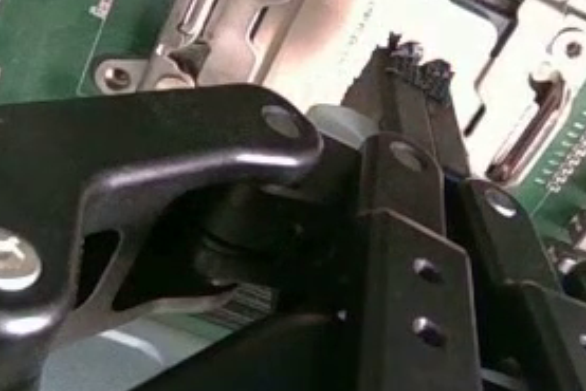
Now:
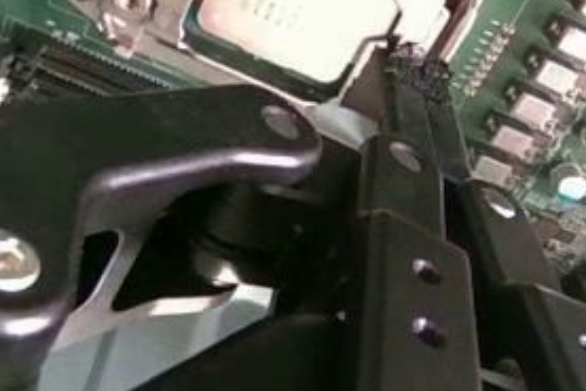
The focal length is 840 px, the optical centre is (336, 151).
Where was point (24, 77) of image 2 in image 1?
hidden
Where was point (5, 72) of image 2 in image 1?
hidden
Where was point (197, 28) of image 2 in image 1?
hidden
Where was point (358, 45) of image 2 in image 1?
hidden
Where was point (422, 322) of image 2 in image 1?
on the gripper
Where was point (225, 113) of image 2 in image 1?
on the gripper
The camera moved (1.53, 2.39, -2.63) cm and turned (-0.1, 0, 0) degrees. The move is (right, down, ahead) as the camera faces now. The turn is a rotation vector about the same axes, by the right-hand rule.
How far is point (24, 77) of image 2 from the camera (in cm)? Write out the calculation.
In image 1: hidden, so can't triangulate
Estimated depth ≈ 20.8 cm
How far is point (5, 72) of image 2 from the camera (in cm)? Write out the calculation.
In image 1: hidden, so can't triangulate
Estimated depth ≈ 20.2 cm
